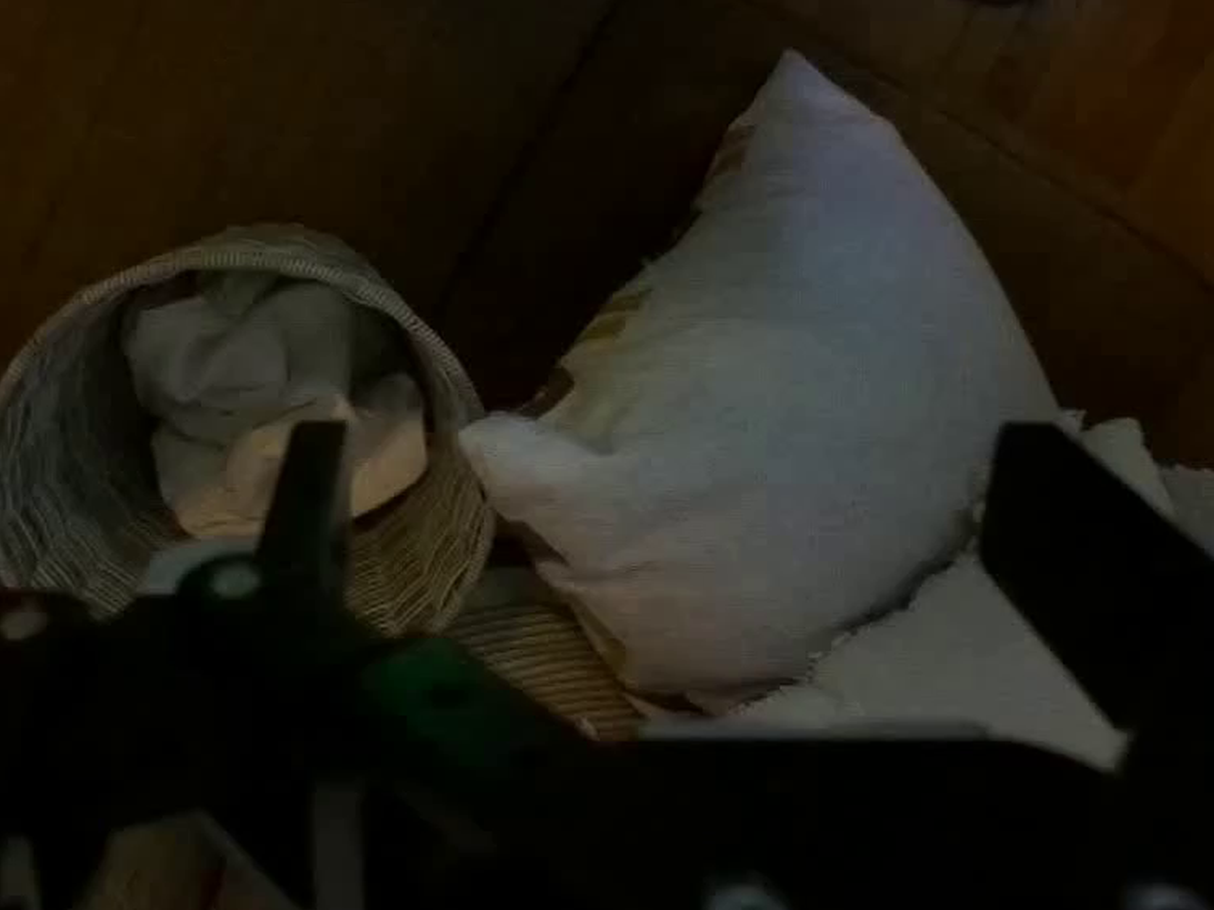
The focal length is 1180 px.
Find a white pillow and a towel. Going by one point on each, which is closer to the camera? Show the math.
White pillow: at (804, 389), depth ≈ 64.9 cm
Towel: at (264, 368), depth ≈ 78.0 cm
Compare the depths: 64.9 < 78.0
Closer to the camera: white pillow
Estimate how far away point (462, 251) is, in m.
0.891
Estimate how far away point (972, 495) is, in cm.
67.8
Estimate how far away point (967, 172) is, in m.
0.852
